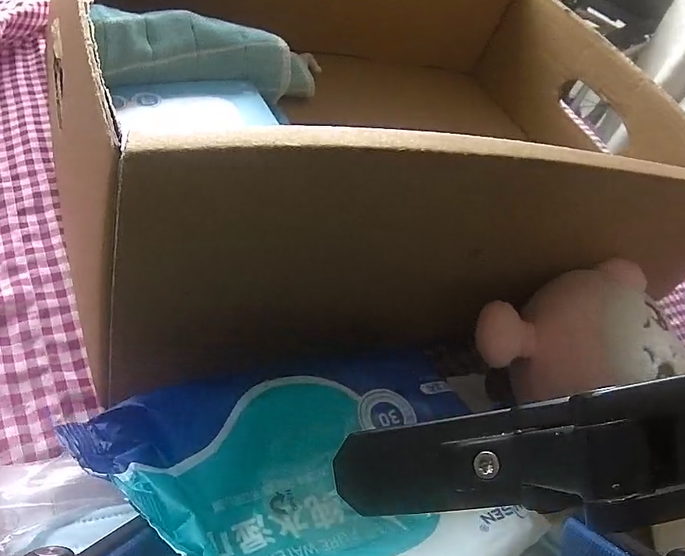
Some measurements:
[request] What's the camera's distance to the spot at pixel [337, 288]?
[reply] 7.8 inches, roughly.
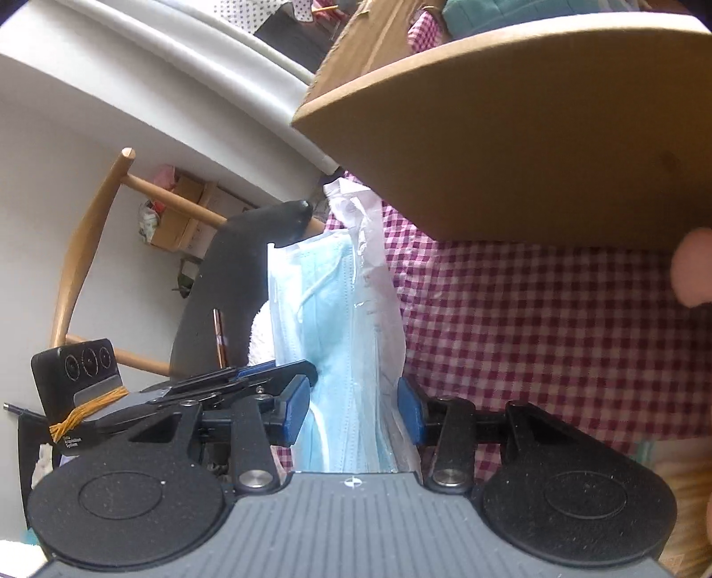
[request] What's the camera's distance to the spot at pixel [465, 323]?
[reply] 7.0 inches, roughly.
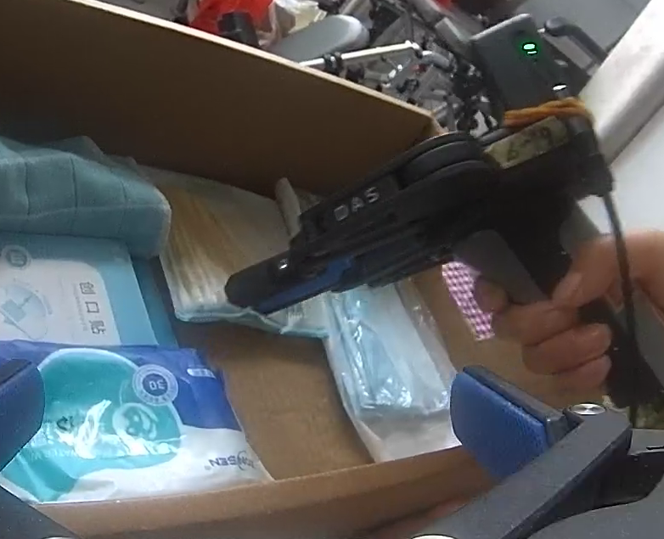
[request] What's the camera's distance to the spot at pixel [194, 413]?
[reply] 10.7 inches, roughly.
